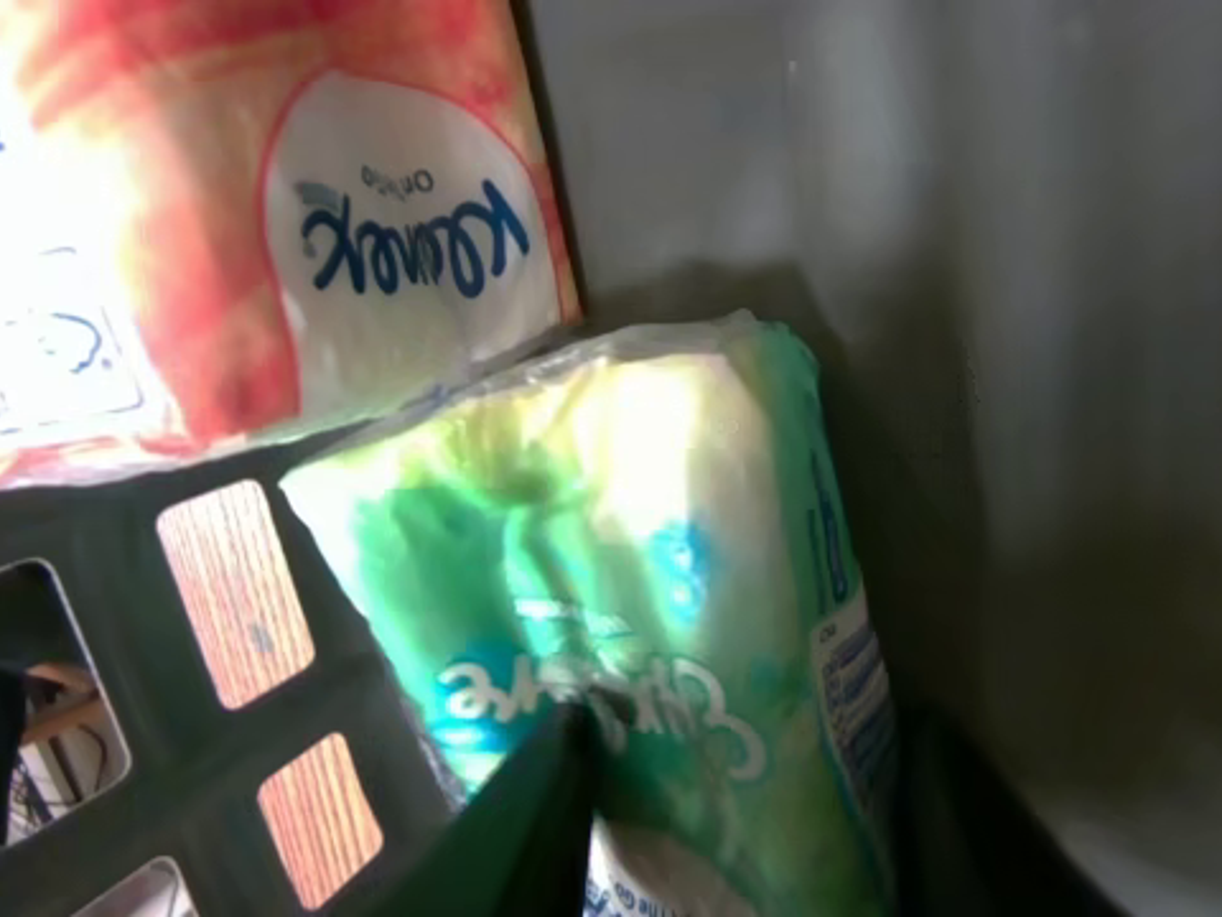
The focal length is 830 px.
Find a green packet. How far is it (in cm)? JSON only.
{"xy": [584, 526], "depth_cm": 7.4}
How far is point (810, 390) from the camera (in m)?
0.08
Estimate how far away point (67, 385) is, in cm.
5.5
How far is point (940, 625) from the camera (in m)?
0.09
